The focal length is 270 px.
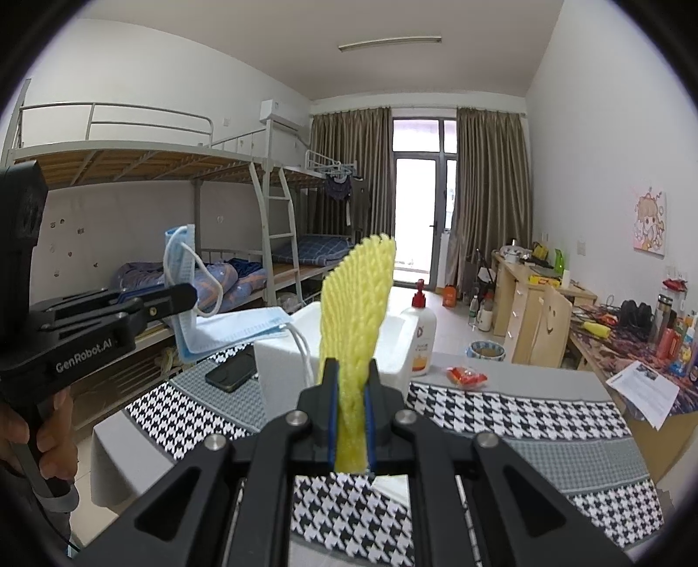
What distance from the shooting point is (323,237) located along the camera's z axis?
12.555 feet

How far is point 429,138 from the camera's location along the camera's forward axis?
3342mm

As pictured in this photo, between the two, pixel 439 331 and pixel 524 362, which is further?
pixel 439 331

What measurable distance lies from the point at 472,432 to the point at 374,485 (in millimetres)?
185

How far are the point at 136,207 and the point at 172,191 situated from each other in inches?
17.24

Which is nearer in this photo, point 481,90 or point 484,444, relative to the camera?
point 484,444

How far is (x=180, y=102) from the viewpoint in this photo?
1730 millimetres

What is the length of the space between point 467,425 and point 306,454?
40.7 cm

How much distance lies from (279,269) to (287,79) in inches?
114.50

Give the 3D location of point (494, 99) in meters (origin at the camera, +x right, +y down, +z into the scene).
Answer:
(2.087, -2.857, 2.632)

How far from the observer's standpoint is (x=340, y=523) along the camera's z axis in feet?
0.720

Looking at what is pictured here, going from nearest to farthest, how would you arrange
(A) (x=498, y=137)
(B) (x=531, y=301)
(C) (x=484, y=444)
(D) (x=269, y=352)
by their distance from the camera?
(C) (x=484, y=444), (D) (x=269, y=352), (B) (x=531, y=301), (A) (x=498, y=137)

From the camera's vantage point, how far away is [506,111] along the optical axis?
103.29 inches

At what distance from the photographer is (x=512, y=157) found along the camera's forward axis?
278.3cm

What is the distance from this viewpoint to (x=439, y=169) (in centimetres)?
339.5

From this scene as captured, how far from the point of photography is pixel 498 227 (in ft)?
10.225

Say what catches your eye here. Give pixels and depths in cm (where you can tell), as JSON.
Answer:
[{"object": "lotion pump bottle", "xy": [421, 331]}, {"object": "red packet", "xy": [467, 376], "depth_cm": 47.6}, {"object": "yellow foam net sleeve", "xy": [356, 314]}, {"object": "black-and-white houndstooth cloth", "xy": [501, 410], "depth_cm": 39.7}, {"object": "white foam box", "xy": [284, 371], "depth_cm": 29.8}, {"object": "mask", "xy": [230, 329], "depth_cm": 18.3}]

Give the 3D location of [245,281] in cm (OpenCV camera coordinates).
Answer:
(-76.7, -11.2, 187.1)
